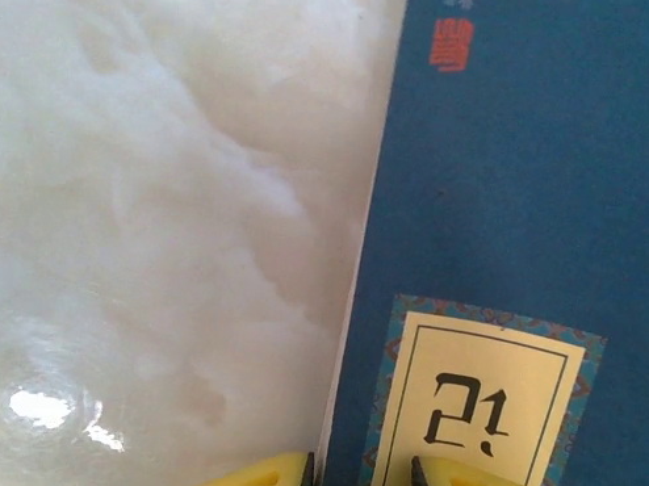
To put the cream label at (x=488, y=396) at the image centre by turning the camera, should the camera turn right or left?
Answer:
right
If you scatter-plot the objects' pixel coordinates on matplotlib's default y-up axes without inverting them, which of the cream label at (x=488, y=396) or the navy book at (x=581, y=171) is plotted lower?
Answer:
the navy book
